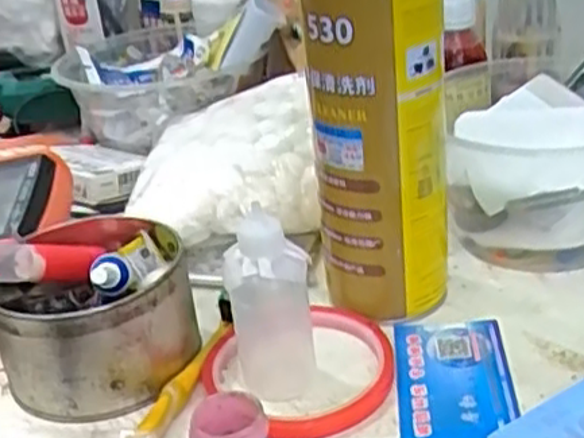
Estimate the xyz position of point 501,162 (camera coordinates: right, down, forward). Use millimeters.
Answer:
(111, -30, 442)

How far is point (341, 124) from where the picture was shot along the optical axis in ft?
1.256

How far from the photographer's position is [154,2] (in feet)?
2.507

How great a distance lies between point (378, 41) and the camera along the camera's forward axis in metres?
0.361

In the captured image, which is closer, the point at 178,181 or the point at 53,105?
the point at 178,181

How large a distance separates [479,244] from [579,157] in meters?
0.082

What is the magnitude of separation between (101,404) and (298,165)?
0.187 metres

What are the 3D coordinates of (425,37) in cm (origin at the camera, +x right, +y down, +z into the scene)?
(5.9, -8.0, 36.8)

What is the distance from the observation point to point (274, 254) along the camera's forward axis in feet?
1.171

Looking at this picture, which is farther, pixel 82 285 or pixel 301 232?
pixel 301 232

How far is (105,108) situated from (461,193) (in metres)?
0.285

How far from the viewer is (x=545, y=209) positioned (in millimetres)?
444

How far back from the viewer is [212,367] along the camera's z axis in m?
0.408

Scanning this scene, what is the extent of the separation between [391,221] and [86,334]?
14.8 cm

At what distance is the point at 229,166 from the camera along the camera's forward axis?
0.505 meters

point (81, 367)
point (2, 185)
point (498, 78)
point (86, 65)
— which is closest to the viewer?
point (81, 367)

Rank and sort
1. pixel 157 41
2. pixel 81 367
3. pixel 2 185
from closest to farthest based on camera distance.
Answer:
1. pixel 81 367
2. pixel 2 185
3. pixel 157 41

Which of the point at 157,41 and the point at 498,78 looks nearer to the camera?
the point at 498,78

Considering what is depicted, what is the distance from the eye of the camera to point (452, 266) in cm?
47.3

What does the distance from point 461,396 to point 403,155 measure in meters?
0.113

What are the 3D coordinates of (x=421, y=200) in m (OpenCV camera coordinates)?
(0.062, -0.009, 0.400)

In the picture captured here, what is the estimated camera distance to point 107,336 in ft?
1.218

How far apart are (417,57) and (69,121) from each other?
428 millimetres
